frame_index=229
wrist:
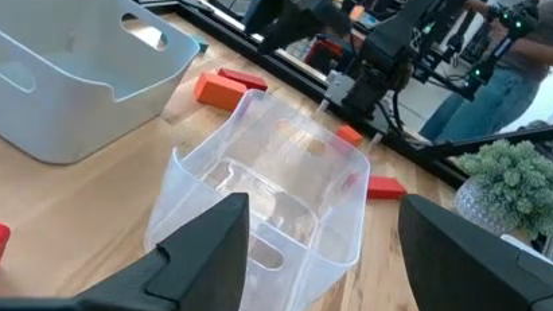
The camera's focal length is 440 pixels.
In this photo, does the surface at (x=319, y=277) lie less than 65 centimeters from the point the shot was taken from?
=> yes
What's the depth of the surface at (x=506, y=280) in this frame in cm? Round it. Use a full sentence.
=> Judging by eye, the surface at (x=506, y=280) is 7 centimeters from the camera.
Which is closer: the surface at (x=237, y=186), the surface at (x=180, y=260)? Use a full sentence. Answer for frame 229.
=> Between the surface at (x=237, y=186) and the surface at (x=180, y=260), the one that comes first in depth is the surface at (x=180, y=260).
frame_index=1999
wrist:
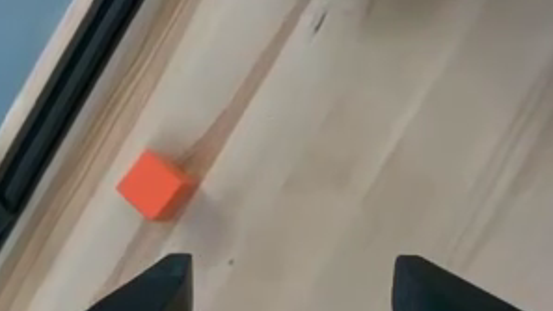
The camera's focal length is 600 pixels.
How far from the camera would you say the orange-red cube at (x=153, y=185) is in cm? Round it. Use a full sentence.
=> From the lens, the orange-red cube at (x=153, y=185) is about 35 centimeters away.
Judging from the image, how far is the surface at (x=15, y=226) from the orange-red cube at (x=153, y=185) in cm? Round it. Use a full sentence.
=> A straight line from the surface at (x=15, y=226) to the orange-red cube at (x=153, y=185) would be 11 centimeters long.
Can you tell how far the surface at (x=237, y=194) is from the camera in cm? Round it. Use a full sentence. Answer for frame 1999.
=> Looking through the camera, the surface at (x=237, y=194) is about 37 centimeters away.
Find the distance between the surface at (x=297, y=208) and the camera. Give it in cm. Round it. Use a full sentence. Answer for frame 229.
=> The surface at (x=297, y=208) appears at a camera distance of 45 centimeters.
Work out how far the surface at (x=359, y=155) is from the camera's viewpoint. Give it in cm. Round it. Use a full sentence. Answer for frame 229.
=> Along the camera's viewing axis, the surface at (x=359, y=155) is 43 centimeters out.
